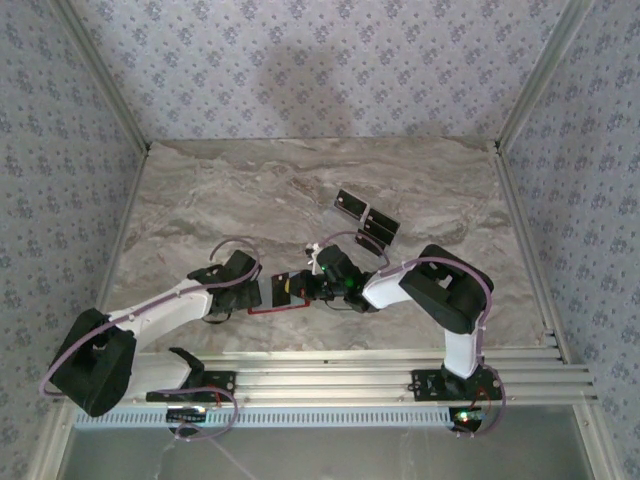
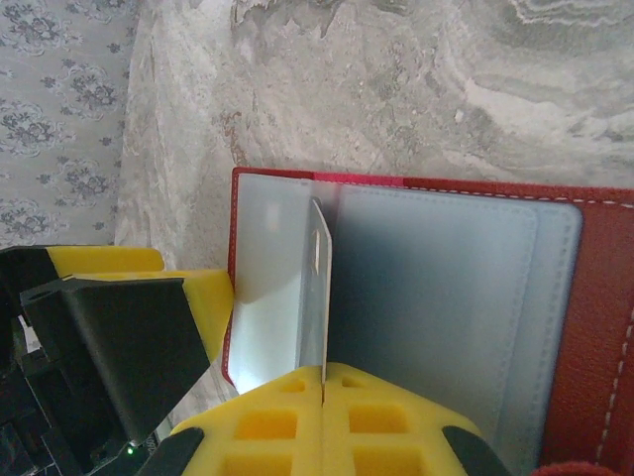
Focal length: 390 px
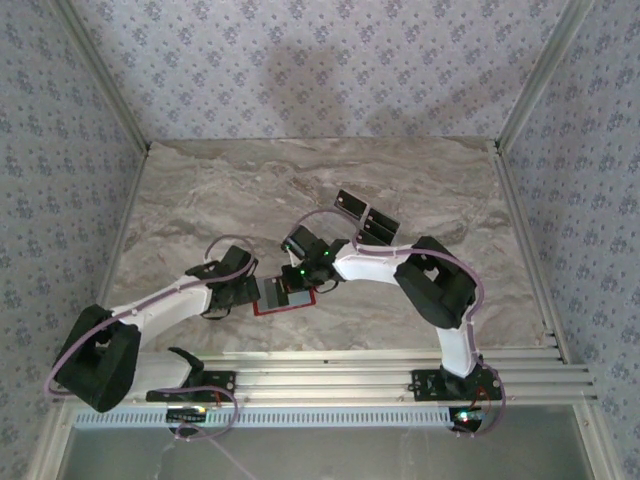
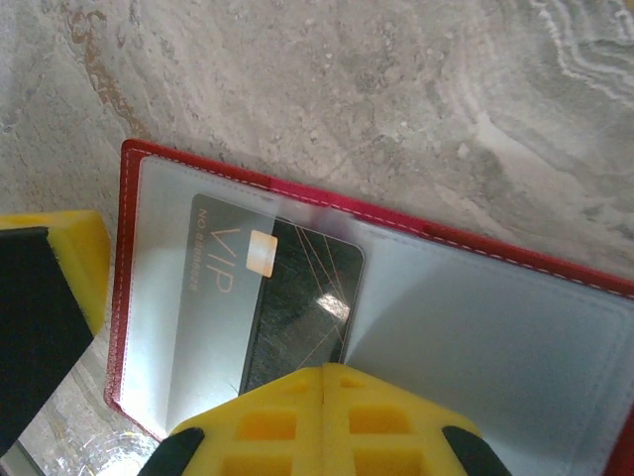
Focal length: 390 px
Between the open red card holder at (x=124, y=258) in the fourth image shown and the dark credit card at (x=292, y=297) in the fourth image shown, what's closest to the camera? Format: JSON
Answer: {"result": "dark credit card"}
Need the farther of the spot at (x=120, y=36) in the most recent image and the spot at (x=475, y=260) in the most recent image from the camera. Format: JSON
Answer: {"result": "spot at (x=120, y=36) in the most recent image"}
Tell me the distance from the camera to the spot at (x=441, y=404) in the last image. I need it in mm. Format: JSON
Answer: {"result_mm": 91}
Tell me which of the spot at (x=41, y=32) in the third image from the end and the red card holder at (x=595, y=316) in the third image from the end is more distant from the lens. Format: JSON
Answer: {"result": "spot at (x=41, y=32) in the third image from the end"}
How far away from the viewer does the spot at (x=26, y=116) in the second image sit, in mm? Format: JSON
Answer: {"result_mm": 448}
